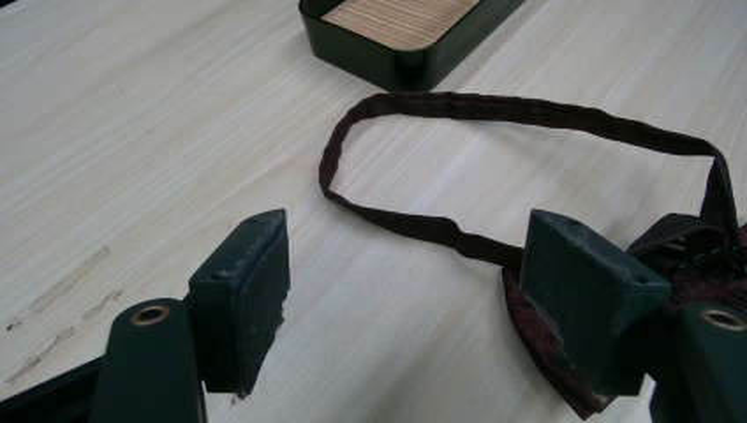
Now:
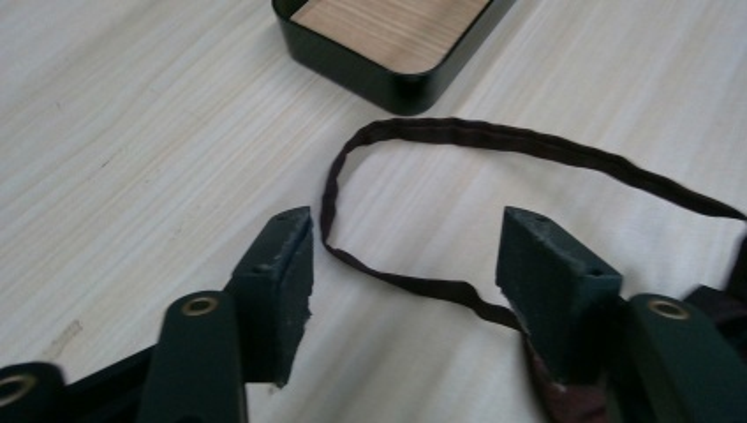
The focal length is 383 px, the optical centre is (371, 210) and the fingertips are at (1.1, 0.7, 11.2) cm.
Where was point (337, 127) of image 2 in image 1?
[346, 105]
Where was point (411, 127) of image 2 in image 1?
[409, 101]
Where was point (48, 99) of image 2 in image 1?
[114, 86]
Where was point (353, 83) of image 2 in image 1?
[364, 73]
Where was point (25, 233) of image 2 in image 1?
[79, 180]
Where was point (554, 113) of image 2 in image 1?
[546, 93]
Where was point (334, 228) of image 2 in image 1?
[335, 180]
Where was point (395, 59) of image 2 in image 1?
[399, 47]
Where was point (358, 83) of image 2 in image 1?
[369, 72]
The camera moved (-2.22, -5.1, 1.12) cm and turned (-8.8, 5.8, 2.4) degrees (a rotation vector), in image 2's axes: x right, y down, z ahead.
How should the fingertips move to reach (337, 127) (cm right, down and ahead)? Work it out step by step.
Same point in image 1: (346, 105)
Lens distortion: small
Without the rotation = (346, 105) rotated by (8.8, -5.8, -2.4) degrees = (298, 39)
Shift in y = 39 - 127 = -88 px
Pixels from centre = 39 - 210 = -171 px
Depth = (focal length * move down - pixels from centre * move ahead) / shift = (383 * (-5.1) - (-171) * 1.12) / (-88) = (-1953.3 - (-191.52)) / (-88) = -1761.78 / (-88) = 20.0 cm
Right of the camera = (x - centre x) * depth / focal length = (337 - 371) * 20.0 / 383 = -1.8 cm
Down from the camera = (y - centre y) * depth / focal length = (127 - 210) * 20.0 / 383 = -4.3 cm
Offset = (right, down, depth) - fingertips = (-1.8, -4.3, 20.0) - (1.1, 0.7, 11.2) = (-2.9, -5.0, 8.8) cm
Would closing now pinch that exact spot? no
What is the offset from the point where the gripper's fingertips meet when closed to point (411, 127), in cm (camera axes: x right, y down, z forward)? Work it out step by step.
Same point in image 1: (409, 101)
Lens distortion: small
Without the rotation = (409, 101) rotated by (8.8, -5.8, -2.4) degrees = (365, 34)
Shift in y = 34 - 127 = -93 px
Pixels from centre = 34 - 210 = -176 px
Depth = (focal length * move down - pixels from centre * move ahead) / shift = (383 * (-5.1) - (-176) * 1.12) / (-93) = (-1953.3 - (-197.12)) / (-93) = -1756.18 / (-93) = 18.9 cm
Right of the camera = (x - centre x) * depth / focal length = (411 - 371) * 18.9 / 383 = 2.0 cm
Down from the camera = (y - centre y) * depth / focal length = (127 - 210) * 18.9 / 383 = -4.1 cm
Offset = (right, down, depth) - fingertips = (2.0, -4.1, 18.9) - (1.1, 0.7, 11.2) = (0.9, -4.8, 7.7) cm
Would closing now pinch that exact spot? no
